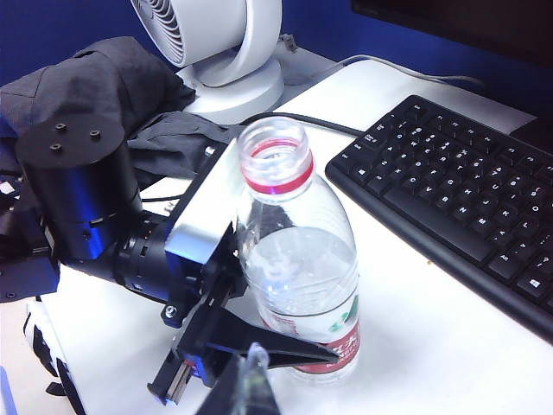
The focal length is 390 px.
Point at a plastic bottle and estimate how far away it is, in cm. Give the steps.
Location: (296, 244)
Edge pixels: (241, 257), (353, 241)
Size in pixels = sqrt((353 - 241)^2 + (257 - 241)^2) = 113 px
Actual size: about 5.6 cm
Depth = focal length * actual size / size in pixels = 390 * 5.6 / 113 = 19.3 cm
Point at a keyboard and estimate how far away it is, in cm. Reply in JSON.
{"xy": [460, 188], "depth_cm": 37.3}
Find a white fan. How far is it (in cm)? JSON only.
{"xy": [237, 84], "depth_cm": 61.9}
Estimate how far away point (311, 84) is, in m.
0.669
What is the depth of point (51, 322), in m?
0.424
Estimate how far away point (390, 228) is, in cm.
38.8
